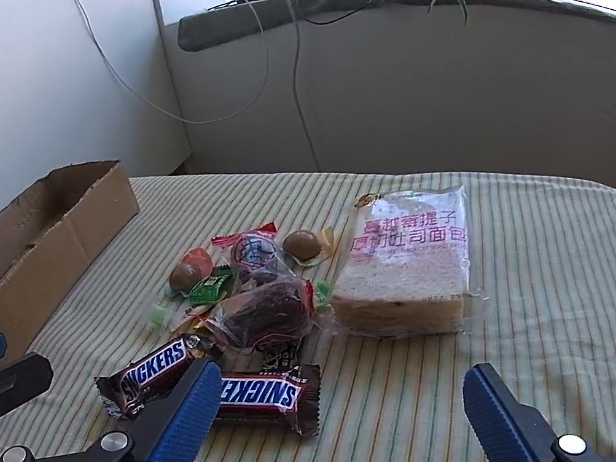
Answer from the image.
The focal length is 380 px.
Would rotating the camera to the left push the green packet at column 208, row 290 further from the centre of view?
no
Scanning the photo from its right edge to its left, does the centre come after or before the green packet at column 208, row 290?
before
